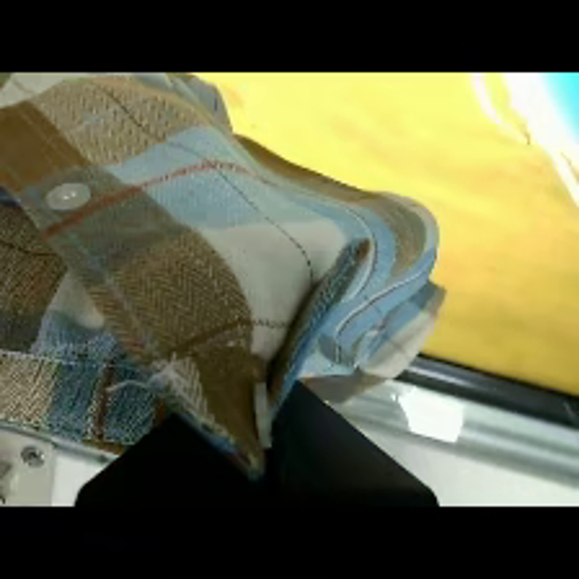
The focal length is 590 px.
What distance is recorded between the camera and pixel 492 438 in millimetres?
444

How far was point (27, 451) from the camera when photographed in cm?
51.3

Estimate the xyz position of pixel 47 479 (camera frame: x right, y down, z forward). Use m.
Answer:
(-0.179, 0.140, 0.522)

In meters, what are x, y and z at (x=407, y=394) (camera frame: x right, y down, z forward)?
(0.117, 0.055, 0.445)

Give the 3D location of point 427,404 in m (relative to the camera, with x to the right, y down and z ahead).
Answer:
(0.132, 0.063, 0.444)

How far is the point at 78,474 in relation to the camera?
1.723ft

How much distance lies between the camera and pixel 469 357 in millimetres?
450

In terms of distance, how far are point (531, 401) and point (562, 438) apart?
0.037 meters

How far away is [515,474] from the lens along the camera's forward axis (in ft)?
1.482

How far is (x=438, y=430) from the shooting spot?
0.449m

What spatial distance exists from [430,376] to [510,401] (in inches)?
2.44

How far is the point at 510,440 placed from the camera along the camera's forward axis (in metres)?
0.444

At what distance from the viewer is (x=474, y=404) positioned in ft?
1.439

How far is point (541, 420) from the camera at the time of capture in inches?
17.33
